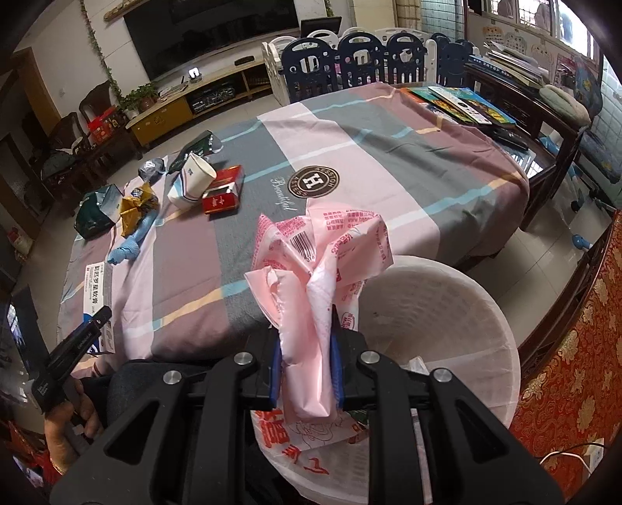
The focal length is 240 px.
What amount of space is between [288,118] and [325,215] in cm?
45.6

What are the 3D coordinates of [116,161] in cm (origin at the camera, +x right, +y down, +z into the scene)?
(-228.6, -108.8, 201.1)

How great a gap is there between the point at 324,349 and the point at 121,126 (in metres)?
2.67

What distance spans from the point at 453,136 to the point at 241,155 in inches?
17.63

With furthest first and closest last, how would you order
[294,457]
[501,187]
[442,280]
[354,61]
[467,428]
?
[354,61]
[501,187]
[442,280]
[294,457]
[467,428]

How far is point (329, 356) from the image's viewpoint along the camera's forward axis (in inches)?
3.66

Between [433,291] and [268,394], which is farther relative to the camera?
[433,291]

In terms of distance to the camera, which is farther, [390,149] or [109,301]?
[390,149]

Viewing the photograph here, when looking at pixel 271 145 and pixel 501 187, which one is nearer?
pixel 501 187

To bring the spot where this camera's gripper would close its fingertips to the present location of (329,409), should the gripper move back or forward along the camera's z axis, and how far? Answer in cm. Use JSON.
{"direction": "back", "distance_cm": 5.0}

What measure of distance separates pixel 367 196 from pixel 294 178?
12.8cm

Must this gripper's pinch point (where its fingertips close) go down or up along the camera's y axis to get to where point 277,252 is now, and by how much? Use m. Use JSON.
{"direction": "up", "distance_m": 0.036}

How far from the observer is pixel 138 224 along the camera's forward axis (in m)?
0.38

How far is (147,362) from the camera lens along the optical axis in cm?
21.8

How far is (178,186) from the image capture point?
368 mm

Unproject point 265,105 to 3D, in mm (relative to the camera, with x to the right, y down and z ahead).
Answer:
(-384, -1329, 1845)

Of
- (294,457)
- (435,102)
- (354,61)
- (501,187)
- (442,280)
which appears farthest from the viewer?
(354,61)

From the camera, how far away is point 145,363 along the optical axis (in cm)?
20.8

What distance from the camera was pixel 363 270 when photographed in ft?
0.43

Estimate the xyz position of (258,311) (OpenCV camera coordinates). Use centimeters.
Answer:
(-5.6, 6.7, 26.3)

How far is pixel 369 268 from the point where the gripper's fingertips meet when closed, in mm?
43

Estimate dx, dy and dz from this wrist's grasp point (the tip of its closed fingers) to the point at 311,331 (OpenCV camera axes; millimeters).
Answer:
(0, -2, -29)

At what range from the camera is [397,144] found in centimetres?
37.5

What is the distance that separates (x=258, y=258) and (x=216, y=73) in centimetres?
255.9

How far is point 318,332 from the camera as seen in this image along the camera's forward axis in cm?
9.8

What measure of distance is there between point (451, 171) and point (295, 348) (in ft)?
1.23

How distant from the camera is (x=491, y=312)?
0.650 ft
